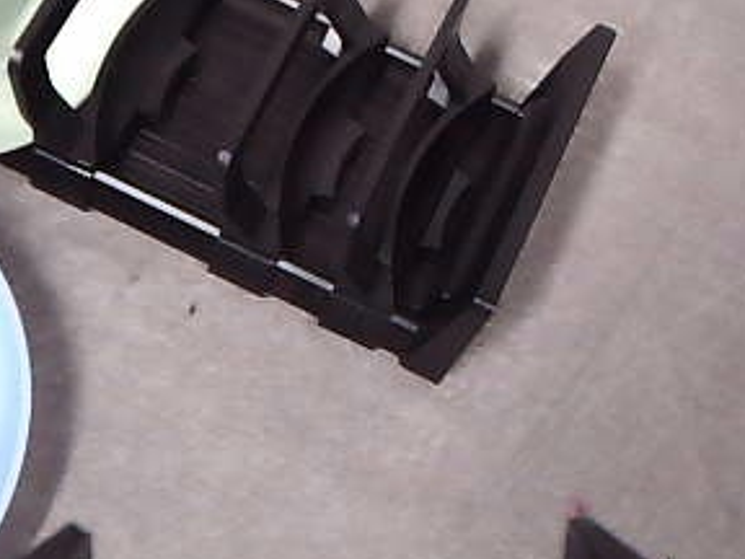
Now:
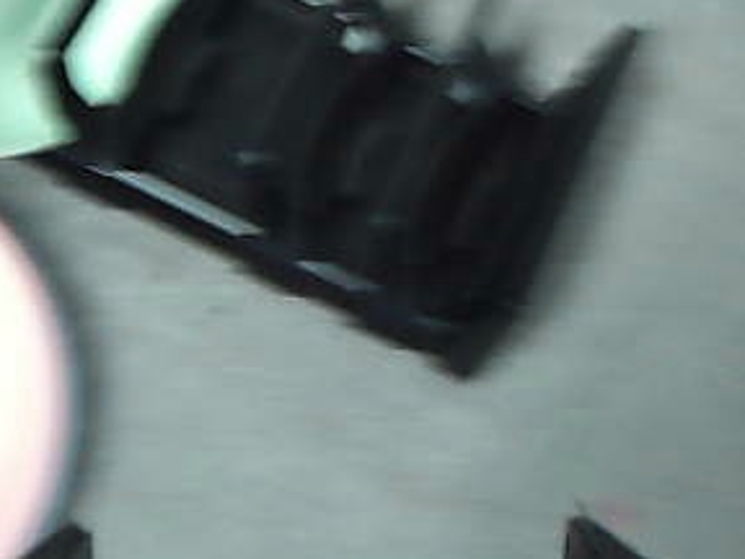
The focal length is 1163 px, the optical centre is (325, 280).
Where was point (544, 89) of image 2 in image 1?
[520, 89]
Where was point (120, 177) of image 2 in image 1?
[96, 176]
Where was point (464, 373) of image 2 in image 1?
[437, 372]
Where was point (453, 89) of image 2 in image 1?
[432, 89]
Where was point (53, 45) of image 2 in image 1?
[30, 46]
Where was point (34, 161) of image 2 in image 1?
[10, 161]
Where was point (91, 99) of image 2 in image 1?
[68, 100]
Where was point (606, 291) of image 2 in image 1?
[577, 290]
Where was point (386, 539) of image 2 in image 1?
[358, 535]
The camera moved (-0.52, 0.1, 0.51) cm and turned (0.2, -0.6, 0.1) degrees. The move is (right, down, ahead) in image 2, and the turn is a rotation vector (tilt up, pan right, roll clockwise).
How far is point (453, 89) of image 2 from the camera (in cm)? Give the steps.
Same point in image 1: (432, 89)
Lens distortion: small
Corrected for the turn = (432, 89) rotated by (-0.2, 0.6, -0.1) degrees = (444, 93)
Shift in x = 444 − 453 = -9 px, too small to triangulate
Estimated depth ≈ 44.4 cm
